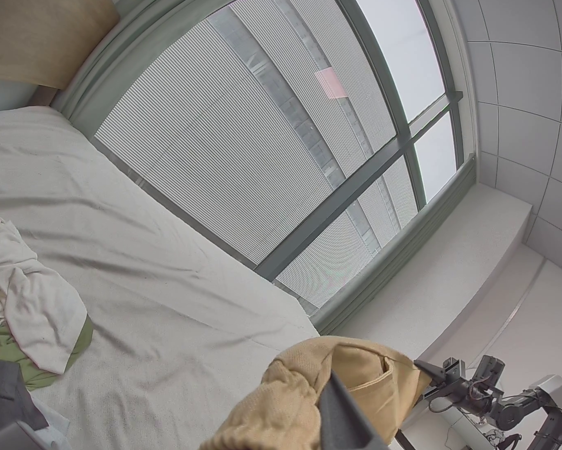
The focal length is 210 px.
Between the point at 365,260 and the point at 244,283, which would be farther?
the point at 365,260

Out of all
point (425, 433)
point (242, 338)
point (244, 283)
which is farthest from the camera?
point (425, 433)

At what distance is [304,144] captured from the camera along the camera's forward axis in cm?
133.3

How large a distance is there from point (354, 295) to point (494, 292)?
1.84m

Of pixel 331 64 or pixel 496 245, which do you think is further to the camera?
pixel 496 245

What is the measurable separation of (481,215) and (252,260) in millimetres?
2426

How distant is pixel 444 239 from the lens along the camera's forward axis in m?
1.84

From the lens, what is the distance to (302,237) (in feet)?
4.96

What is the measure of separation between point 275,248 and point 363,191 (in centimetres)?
77.9

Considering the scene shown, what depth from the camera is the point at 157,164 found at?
1.03m

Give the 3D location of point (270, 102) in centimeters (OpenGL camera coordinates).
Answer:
(-6.8, 70.0, -114.8)

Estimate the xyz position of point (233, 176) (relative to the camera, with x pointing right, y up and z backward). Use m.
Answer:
(-0.275, 0.285, -1.232)

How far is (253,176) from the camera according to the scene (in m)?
1.28

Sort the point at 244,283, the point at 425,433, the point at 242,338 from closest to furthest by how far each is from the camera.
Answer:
the point at 242,338 < the point at 244,283 < the point at 425,433

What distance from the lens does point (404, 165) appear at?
5.408ft

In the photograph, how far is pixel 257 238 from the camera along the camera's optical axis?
1465 mm

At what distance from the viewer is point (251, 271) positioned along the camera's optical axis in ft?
4.33

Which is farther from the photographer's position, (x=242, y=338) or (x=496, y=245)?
(x=496, y=245)

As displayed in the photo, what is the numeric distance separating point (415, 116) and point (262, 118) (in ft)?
4.57

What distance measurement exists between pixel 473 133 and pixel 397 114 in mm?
1068

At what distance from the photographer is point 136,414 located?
0.21 metres

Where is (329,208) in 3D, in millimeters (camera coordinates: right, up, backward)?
(347, 124, -1525)

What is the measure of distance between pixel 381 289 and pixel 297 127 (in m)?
1.68
